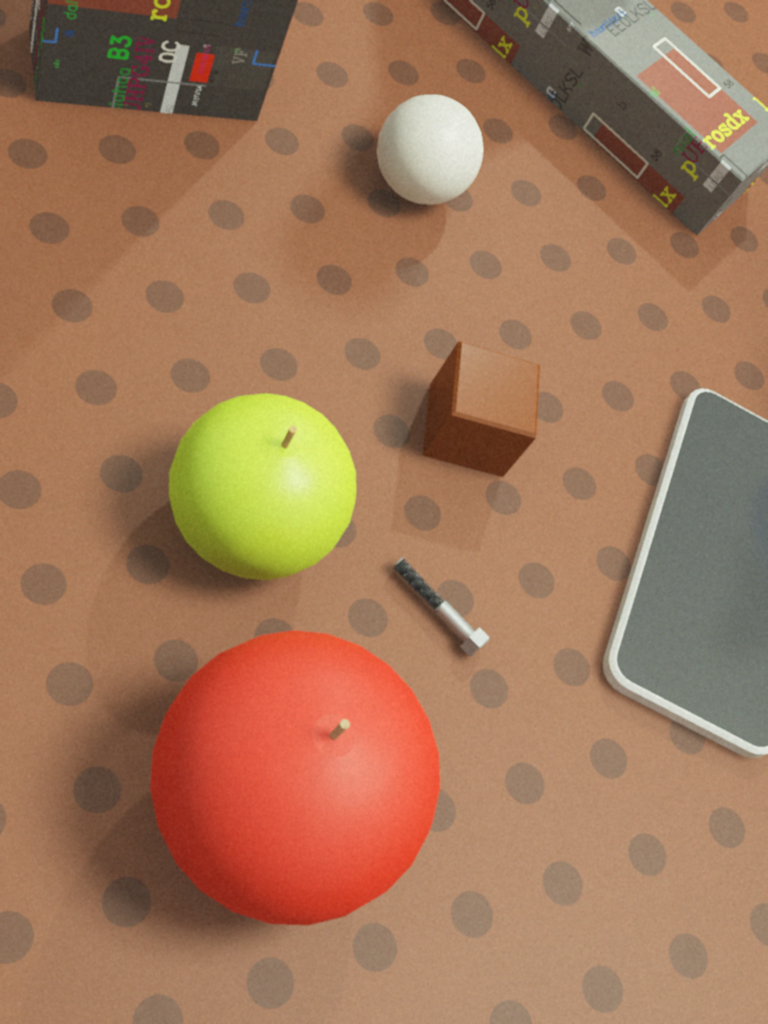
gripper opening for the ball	4.2 centimetres
